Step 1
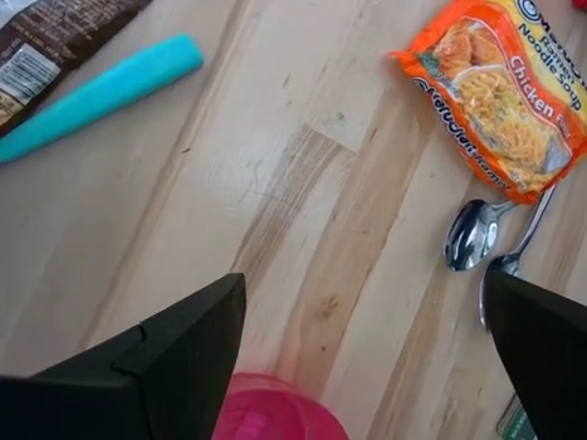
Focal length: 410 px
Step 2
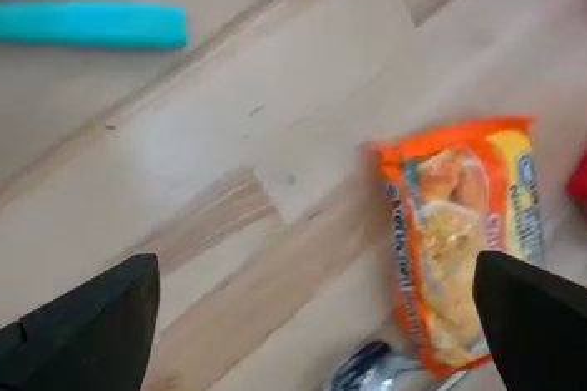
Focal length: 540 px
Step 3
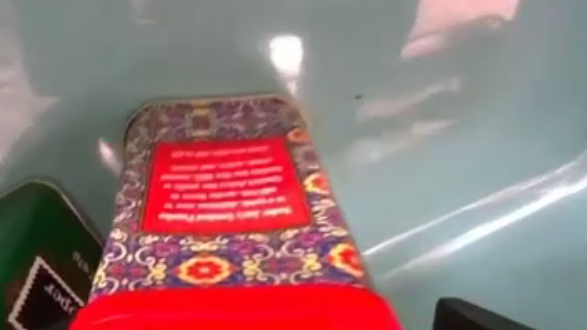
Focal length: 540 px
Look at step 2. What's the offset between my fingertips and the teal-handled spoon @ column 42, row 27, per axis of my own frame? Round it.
10 cm to the left, 4 cm up, 12 cm forward
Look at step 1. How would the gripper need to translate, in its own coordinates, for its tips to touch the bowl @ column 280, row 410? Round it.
4 cm to the left, 14 cm down, 9 cm forward
